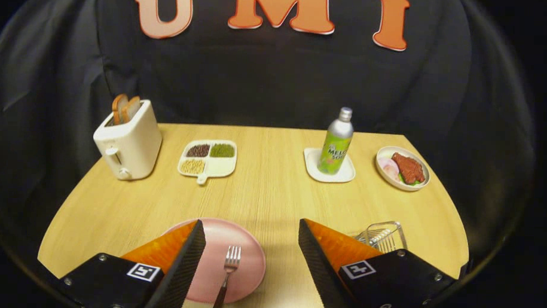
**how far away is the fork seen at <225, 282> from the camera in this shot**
26.1 cm.

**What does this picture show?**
It shows a gripper over a wooden table set with a toaster, a bottle, dishes of food and a pink plate with a fork.

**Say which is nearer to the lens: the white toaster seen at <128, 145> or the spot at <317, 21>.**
The white toaster seen at <128, 145> is nearer the lens.

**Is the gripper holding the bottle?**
No, it isn't.

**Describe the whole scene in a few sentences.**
A light wooden table stands in front of a black cloth backdrop with large orange letters along the top. On the table are a white toaster with bread in it, a sectioned white dish, a green and silver bottle on a white plate, a bowl of food, a wire basket and a pink plate with a fork. Two dark gripper fingers with square black-and-white markers reach in from the bottom.

